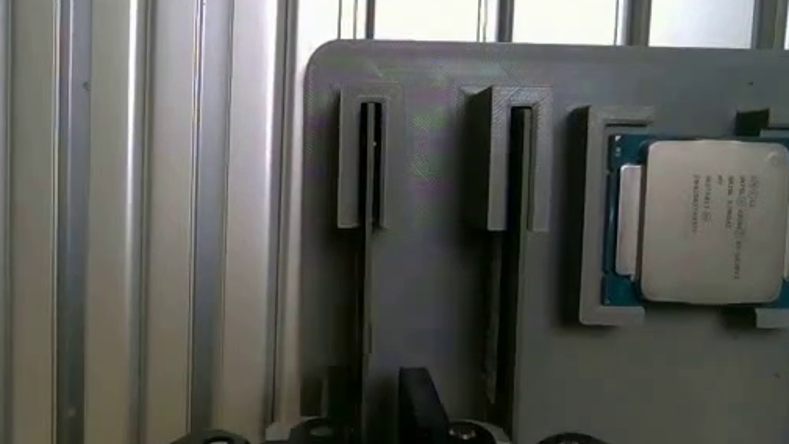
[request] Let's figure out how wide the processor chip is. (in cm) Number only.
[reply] 3.8
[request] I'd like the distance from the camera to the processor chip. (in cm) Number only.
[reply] 15.7
